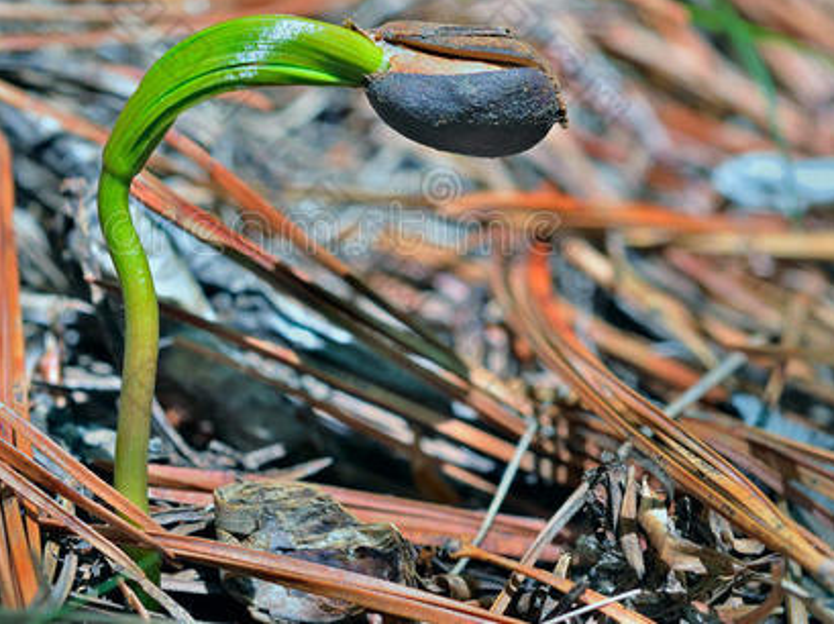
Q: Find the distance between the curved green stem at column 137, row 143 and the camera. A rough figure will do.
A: Around 9 centimeters
